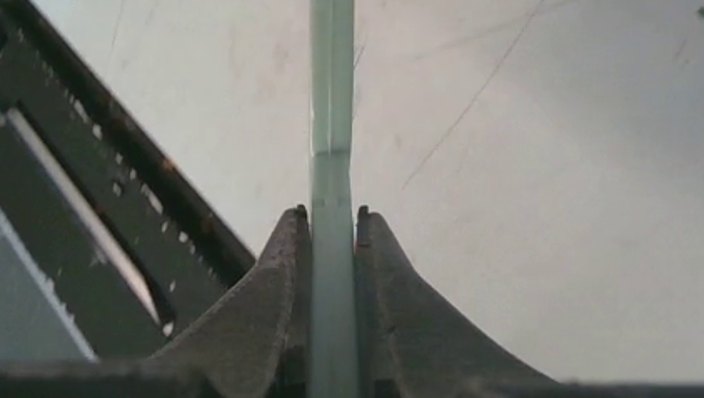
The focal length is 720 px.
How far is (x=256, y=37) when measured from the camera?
0.43m

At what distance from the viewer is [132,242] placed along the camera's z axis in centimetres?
49.1

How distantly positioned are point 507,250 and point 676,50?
12.1cm

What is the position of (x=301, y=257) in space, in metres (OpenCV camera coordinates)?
(-0.008, 0.009, 0.117)

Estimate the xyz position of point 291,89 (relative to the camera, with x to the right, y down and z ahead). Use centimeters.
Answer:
(-3.6, -6.5, 42.2)

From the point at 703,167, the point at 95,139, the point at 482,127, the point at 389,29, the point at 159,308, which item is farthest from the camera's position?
the point at 95,139

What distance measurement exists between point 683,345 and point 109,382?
329 mm

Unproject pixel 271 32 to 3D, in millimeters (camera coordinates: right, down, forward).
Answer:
(-49, -101, 429)

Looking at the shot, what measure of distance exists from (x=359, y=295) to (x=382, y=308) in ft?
0.04

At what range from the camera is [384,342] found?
0.09 metres

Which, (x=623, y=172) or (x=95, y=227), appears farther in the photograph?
(x=95, y=227)

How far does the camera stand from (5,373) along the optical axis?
0.113 ft

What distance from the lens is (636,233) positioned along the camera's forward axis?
0.33 metres

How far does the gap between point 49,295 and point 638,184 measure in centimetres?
41.7

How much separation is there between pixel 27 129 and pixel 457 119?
0.35 meters

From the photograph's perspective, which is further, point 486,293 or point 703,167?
point 486,293

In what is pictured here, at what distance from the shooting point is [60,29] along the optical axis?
1.739 ft

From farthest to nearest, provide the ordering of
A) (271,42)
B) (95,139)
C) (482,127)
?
(95,139) → (271,42) → (482,127)

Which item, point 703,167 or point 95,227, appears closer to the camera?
point 703,167

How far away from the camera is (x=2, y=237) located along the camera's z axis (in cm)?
56.3

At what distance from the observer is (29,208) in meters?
0.55

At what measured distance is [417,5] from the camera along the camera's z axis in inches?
14.90

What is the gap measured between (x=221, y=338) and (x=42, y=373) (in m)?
0.05
